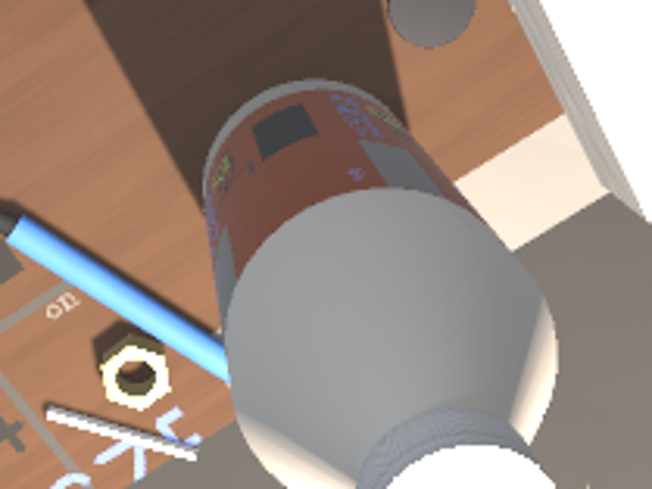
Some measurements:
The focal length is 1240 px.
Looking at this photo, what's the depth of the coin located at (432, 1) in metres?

It's 0.360m away.

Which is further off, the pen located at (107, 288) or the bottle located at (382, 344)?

Probably the pen.

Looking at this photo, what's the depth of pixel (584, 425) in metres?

Approximately 0.413m.

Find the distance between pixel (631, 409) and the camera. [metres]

It's 0.413m away.

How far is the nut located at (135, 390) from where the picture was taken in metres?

That's 0.381m.

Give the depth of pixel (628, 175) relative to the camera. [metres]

Looks like 0.344m.

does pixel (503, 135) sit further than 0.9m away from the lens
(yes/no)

No

